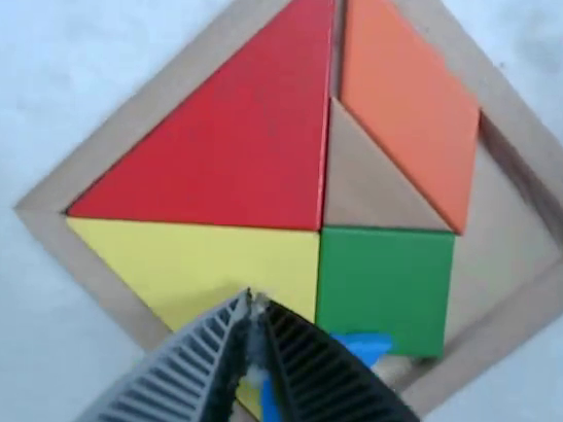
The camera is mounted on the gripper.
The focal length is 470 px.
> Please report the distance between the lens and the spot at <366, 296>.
0.117 m.
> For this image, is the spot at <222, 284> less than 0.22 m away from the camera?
Yes.
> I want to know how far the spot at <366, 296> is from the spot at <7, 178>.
0.098 m.
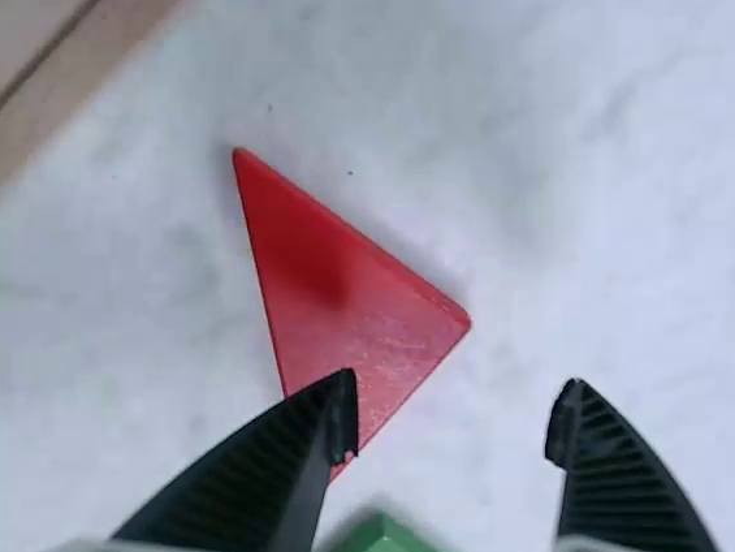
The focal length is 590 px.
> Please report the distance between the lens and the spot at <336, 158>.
0.146 m.
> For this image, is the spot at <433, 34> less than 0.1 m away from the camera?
No.
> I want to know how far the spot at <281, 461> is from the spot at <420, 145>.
0.085 m.
